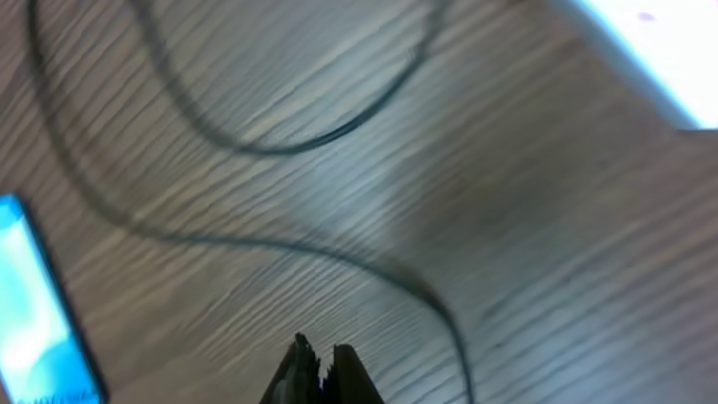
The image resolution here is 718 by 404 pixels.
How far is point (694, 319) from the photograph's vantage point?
0.235m

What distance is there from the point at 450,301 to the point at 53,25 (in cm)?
28.5

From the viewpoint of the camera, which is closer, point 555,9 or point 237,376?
point 555,9

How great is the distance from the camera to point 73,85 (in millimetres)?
252

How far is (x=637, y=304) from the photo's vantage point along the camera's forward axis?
237 mm

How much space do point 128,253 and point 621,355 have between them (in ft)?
0.974

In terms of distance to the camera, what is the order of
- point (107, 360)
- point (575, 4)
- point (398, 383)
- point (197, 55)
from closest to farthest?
1. point (575, 4)
2. point (197, 55)
3. point (398, 383)
4. point (107, 360)

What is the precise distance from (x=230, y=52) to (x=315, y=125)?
0.063m

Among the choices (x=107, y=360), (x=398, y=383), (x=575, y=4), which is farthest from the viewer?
(x=107, y=360)

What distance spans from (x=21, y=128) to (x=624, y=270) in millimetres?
366

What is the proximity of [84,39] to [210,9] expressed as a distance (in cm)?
8.2

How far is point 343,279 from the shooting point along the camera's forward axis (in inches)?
9.98

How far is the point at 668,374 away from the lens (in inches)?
9.50

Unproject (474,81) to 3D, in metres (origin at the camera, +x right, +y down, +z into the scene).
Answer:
(0.059, -0.062, 0.227)

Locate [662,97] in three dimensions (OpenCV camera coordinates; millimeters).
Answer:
(147, -51, 218)

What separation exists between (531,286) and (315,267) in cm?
12.1

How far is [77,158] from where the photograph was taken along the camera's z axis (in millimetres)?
260

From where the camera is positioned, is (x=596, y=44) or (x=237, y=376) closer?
(x=596, y=44)

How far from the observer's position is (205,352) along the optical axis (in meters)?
0.273

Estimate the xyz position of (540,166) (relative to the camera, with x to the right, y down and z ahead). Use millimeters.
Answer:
(94, -18, 230)

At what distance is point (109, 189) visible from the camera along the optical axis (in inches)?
10.28

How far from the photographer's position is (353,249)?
0.249m
